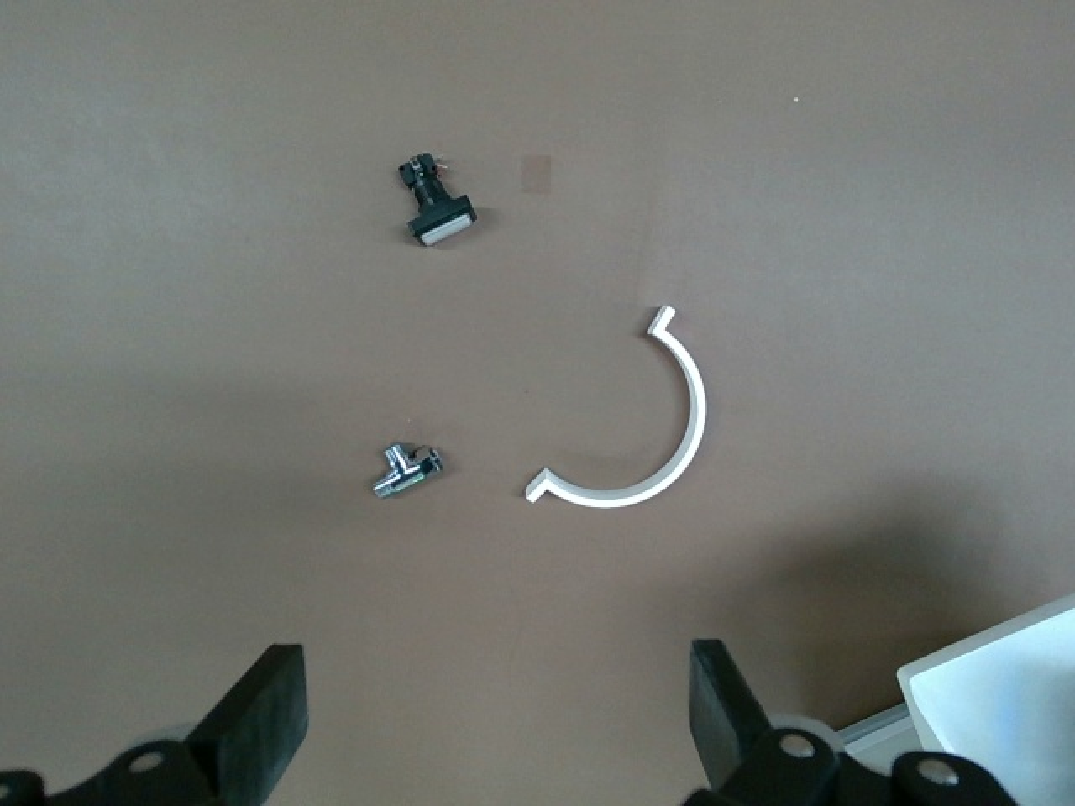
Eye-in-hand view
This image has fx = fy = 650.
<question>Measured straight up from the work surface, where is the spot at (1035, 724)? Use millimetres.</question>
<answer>It's 215 mm up.</answer>
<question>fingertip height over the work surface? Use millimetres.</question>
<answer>The drop is 389 mm.</answer>
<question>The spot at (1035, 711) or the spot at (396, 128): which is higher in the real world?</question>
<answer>It's the spot at (1035, 711).</answer>
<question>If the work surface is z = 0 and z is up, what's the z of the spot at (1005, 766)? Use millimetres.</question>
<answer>It's 215 mm up.</answer>
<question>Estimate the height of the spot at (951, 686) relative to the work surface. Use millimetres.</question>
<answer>It's 217 mm up.</answer>
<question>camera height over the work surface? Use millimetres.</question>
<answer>It's 542 mm up.</answer>
